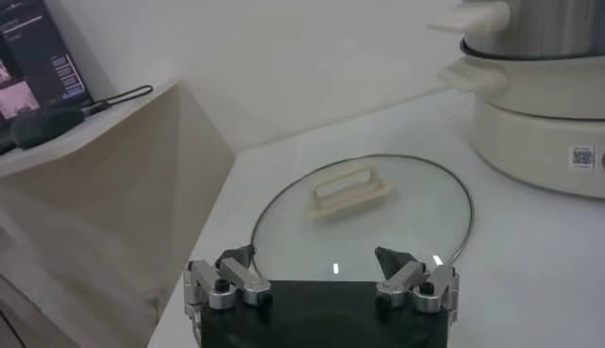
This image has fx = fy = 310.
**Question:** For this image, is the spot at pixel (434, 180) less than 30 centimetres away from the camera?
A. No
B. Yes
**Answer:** A

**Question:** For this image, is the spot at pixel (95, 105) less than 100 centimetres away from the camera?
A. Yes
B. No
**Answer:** A

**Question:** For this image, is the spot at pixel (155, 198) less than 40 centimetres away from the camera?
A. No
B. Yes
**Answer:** A

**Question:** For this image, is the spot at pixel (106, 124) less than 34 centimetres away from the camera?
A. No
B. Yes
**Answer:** A

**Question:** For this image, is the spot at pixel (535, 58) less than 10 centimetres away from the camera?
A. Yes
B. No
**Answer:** B

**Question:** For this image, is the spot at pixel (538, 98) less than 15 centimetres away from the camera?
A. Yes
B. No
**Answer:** B

